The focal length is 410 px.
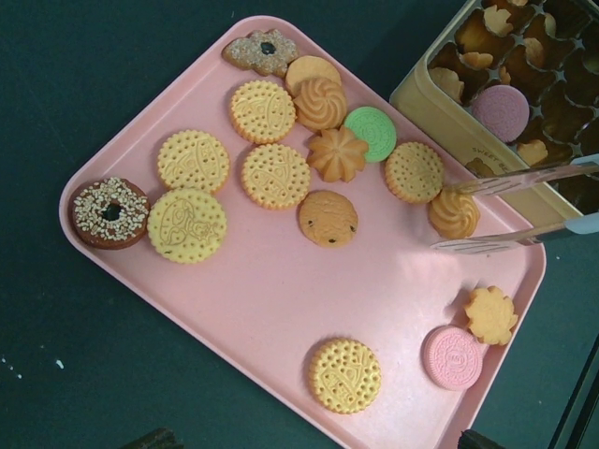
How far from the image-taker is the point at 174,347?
25.6cm

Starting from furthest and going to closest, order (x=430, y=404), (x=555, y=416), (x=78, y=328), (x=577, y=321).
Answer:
(x=577, y=321)
(x=555, y=416)
(x=430, y=404)
(x=78, y=328)

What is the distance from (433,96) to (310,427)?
24.4cm

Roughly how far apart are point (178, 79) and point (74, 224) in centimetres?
11.6

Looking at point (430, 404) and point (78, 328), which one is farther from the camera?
point (430, 404)

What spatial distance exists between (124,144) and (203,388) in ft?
0.538

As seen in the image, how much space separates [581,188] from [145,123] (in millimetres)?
334

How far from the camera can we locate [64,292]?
25.0cm

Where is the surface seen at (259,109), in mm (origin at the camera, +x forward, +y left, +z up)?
(291, 28, 81)

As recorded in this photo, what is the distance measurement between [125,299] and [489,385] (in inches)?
10.02

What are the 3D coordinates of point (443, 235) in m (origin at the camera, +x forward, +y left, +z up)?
(0.308, -0.111, -0.008)

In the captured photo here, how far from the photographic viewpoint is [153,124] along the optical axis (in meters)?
0.280

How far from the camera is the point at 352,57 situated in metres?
0.333

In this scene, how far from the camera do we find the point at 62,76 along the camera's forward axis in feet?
0.914

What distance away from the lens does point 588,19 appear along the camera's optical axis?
0.338m

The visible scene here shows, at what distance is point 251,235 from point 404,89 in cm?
16.1

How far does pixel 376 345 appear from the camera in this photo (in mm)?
282

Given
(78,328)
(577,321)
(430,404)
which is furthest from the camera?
(577,321)

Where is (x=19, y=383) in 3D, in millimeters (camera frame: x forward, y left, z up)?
(235, 159, -90)

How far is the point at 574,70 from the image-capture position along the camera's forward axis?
1.091 ft

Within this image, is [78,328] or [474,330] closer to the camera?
[78,328]

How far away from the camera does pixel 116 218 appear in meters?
0.253
